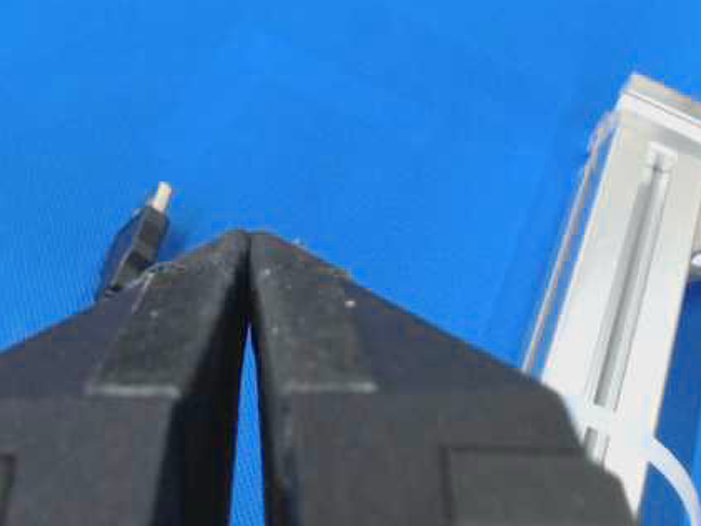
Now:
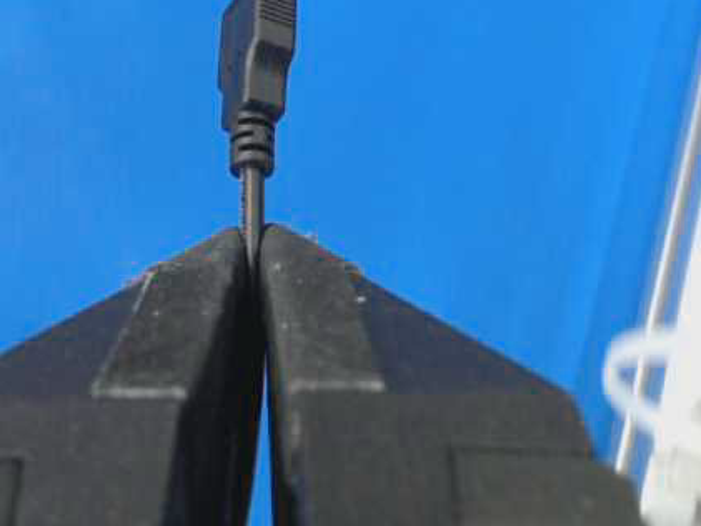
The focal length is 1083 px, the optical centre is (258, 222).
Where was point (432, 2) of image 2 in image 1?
[332, 149]
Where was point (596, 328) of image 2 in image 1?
hidden
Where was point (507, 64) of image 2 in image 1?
[392, 211]
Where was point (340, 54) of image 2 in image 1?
[244, 175]
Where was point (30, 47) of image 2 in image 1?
out of view
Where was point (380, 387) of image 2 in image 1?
on the gripper
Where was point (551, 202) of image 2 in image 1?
hidden
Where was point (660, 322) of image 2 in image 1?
hidden
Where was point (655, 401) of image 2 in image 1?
hidden
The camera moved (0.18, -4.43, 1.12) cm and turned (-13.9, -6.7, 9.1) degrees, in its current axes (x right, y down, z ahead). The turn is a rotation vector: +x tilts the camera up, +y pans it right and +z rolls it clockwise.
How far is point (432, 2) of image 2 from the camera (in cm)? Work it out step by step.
In image 1: (332, 149)
Lens distortion: small
With the camera's turn undone = (332, 149) rotated by (13.9, 6.7, -9.1) degrees = (433, -149)
Parallax in y = -149 − 2 = -151 px
Pixels from centre = -149 − 222 = -371 px
Depth = (focal length × move down − pixels from centre × move ahead) / parallax = (1083 × (-4.43) − (-371) × 1.12) / (-151) = (-4797.69 − (-415.52)) / (-151) = -4382.17 / (-151) = 29.0 cm
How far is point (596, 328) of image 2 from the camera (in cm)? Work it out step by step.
In image 1: hidden, so can't triangulate
Depth ≈ 25.2 cm
